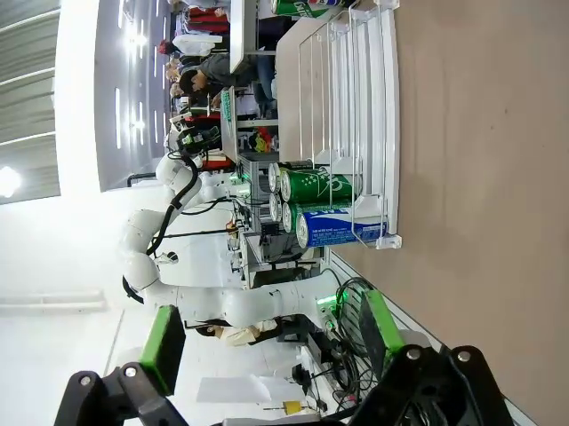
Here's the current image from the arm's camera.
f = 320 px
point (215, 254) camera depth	3.55 meters.
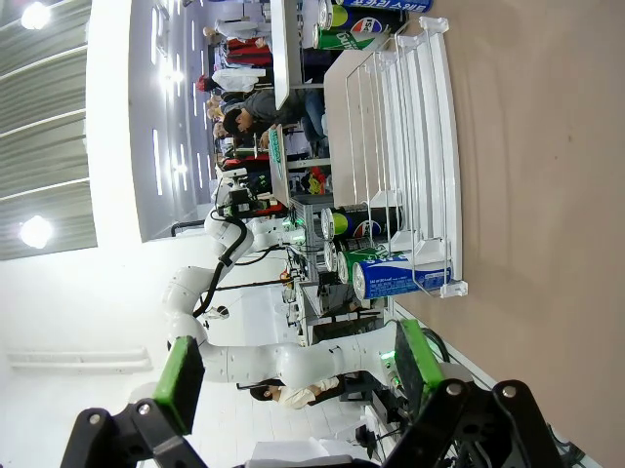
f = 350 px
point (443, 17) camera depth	0.39 meters.
